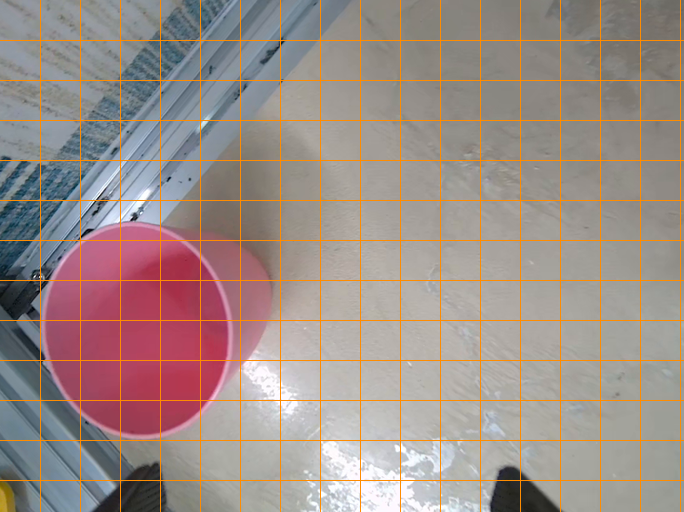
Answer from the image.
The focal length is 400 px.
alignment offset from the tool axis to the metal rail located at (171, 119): Left by 116 mm, then up by 42 mm.
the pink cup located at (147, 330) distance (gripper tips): 154 mm.
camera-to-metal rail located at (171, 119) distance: 296 mm.
